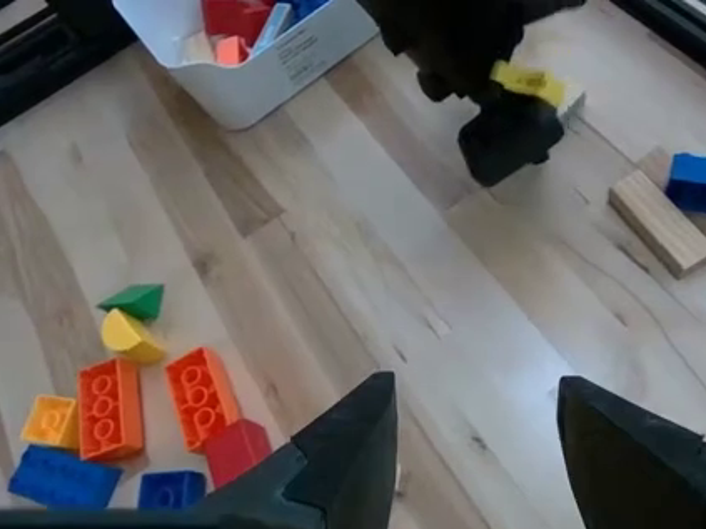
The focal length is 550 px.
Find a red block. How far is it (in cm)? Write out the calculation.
Pixel: (237, 448)
Endpoints: (209, 468), (264, 429)
Size in the image = √((264 − 209)² + (468 − 429)²) = 67 px
Actual size ≈ 3.9 cm
Depth = focal length × actual size / size in the image = 550 × 3.9 / 67 = 32.0 cm
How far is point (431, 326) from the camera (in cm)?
36.5
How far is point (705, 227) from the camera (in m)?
0.355
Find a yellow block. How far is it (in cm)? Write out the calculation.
Pixel: (50, 428)
Endpoints: (49, 444), (56, 396)
Size in the image = √((56 − 49)² + (444 − 396)²) = 49 px
Actual size ≈ 3.2 cm
Depth = focal length × actual size / size in the image = 550 × 3.2 / 49 = 35.9 cm
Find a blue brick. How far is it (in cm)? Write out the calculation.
Pixel: (65, 483)
Endpoints: (19, 467), (111, 496)
Size in the image = √((111 − 19)² + (496 − 467)²) = 96 px
Actual size ≈ 6.5 cm
Depth = focal length × actual size / size in the image = 550 × 6.5 / 96 = 37.2 cm
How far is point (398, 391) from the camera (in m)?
0.352
